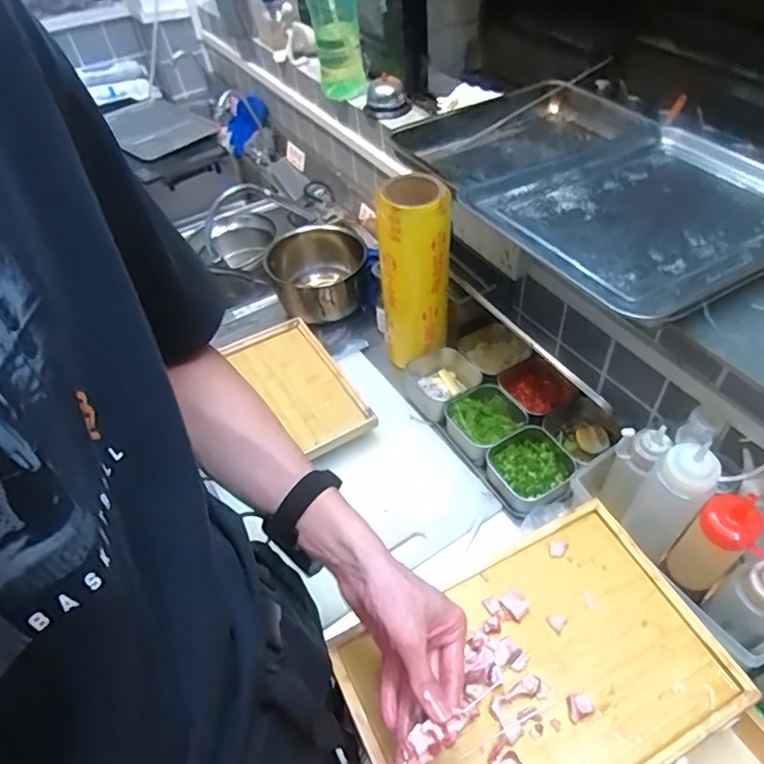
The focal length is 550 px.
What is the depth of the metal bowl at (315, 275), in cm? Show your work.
Endpoints: (263, 265), (366, 265)
True size: about 19.4 cm
Size in pixels = 366 - 263 = 103 px
Distance from the camera = focal length * true size / size in pixels = 550 * 19.4 / 103 = 103.6 cm
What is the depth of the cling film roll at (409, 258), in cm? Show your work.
Endpoints: (406, 174), (406, 368)
True size: about 30.4 cm
Size in pixels = 368 - 174 = 194 px
Distance from the camera = focal length * true size / size in pixels = 550 * 30.4 / 194 = 86.2 cm
